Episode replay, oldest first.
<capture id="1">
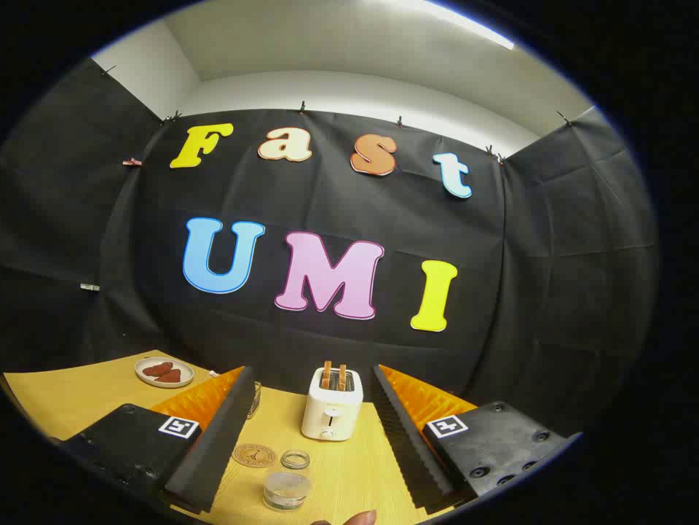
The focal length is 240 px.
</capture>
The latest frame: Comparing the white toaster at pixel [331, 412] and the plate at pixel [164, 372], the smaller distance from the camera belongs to the white toaster.
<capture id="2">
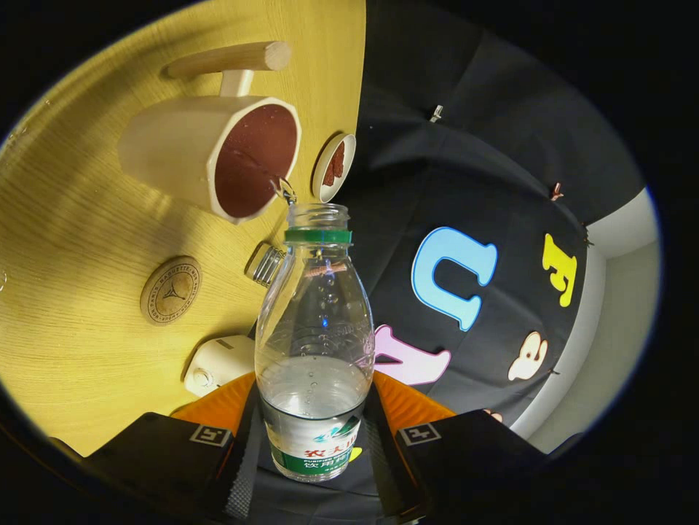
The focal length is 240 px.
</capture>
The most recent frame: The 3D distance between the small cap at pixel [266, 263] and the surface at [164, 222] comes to 8.6 in.
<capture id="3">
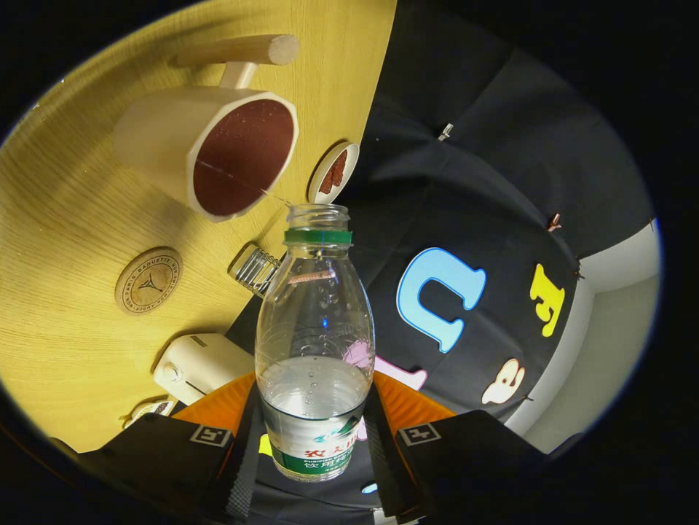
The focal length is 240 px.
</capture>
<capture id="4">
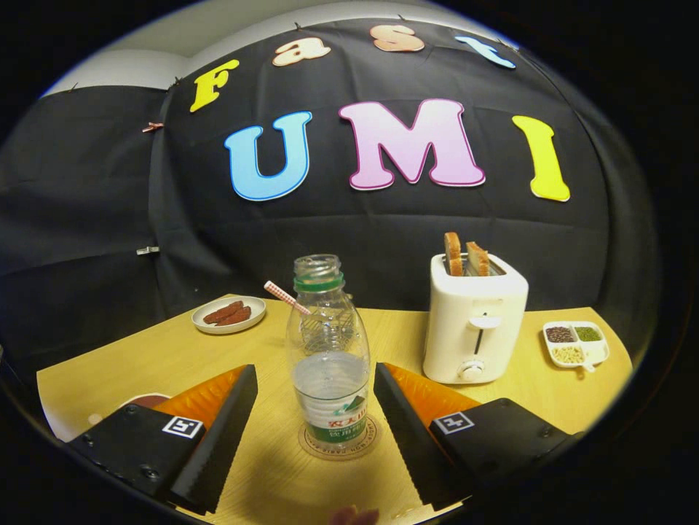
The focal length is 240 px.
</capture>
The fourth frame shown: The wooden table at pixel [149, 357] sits 13.8 in from the camera.
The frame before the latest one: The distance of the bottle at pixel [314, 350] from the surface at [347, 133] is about 25.3 in.
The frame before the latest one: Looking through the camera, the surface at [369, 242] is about 28.5 in away.
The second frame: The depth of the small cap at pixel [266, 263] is 15.4 in.
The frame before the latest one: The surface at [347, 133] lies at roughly 22.1 in from the camera.
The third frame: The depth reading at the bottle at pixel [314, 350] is 3.7 in.
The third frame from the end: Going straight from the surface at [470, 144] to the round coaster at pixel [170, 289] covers 43.9 in.
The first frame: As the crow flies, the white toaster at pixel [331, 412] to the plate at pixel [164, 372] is 22.3 in.
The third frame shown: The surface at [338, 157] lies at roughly 20.6 in from the camera.
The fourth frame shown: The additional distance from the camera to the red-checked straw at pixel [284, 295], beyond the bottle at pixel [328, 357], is 8.8 in.
